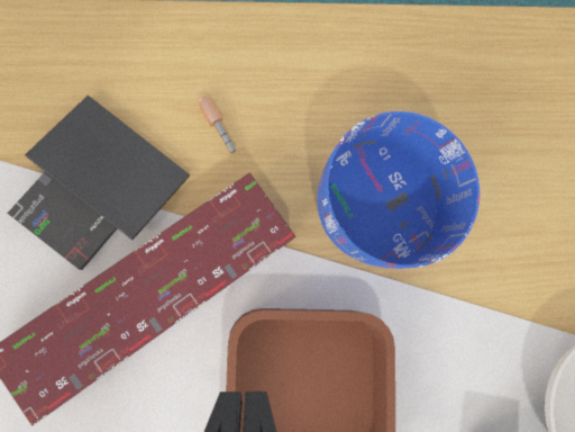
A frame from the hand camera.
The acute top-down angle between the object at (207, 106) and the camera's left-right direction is 59°.
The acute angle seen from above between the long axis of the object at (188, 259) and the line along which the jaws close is 35°.
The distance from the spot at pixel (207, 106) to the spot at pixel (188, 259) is 132 millimetres.
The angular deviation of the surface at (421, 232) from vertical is 89°.
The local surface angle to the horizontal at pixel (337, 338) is 0°.
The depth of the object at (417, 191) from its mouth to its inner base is 64 millimetres.
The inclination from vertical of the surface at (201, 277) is 90°.
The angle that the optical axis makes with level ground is 80°.
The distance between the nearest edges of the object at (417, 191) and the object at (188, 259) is 25 millimetres.
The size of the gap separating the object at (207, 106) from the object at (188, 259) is 27 millimetres.
